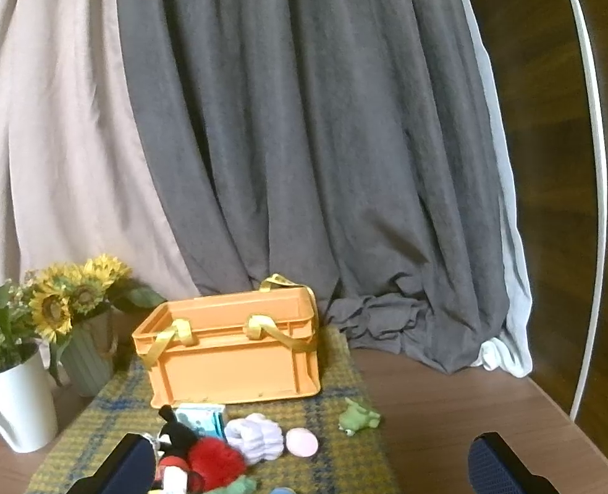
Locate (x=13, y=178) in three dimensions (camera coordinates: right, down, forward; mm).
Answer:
(-664, -199, 688)

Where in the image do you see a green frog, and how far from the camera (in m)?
(358, 416), 0.473 m

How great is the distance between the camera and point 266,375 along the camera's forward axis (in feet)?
1.896

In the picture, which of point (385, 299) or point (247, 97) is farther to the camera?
point (385, 299)

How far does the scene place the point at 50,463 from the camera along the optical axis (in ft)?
1.344

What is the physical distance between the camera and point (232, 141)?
0.709 metres

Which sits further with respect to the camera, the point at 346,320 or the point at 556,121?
the point at 346,320

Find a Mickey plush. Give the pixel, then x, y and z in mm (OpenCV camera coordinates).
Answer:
(175,443), at (-153, 223, 383)

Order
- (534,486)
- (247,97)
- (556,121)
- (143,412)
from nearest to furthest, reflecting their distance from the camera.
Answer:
(534,486)
(556,121)
(143,412)
(247,97)

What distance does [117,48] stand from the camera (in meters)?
0.715

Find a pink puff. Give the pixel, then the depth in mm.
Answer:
[302,444], 429 mm

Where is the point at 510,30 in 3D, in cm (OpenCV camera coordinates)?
(34.6, -40.0, 51.6)

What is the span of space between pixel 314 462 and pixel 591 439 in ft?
1.316

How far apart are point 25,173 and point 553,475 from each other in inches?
43.45

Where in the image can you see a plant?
(18,399)

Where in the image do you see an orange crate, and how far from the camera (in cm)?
[234,353], 56.4 cm

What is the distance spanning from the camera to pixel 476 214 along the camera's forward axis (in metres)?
0.579

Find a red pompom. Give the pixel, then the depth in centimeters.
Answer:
(215, 461), 36.7 centimeters

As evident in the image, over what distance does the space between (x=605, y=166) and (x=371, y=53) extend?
1.385 feet

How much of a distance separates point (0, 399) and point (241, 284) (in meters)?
0.519

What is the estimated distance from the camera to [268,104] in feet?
2.226

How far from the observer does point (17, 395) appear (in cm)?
43.0

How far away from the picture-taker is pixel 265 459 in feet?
1.419
